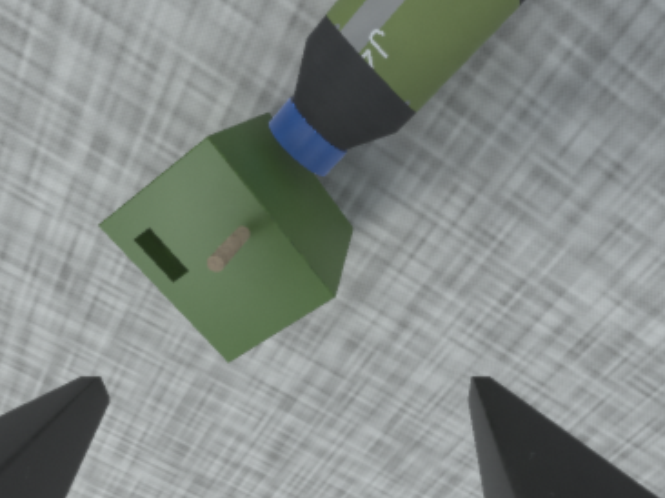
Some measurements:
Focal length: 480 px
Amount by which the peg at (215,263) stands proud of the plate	2.6 cm
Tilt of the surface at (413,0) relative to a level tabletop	8°
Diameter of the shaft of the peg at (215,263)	0.5 cm
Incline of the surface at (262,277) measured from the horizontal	0°
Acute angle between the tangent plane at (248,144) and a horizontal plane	90°
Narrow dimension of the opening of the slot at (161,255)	0.8 cm
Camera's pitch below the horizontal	68°
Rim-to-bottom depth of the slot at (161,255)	0.8 cm
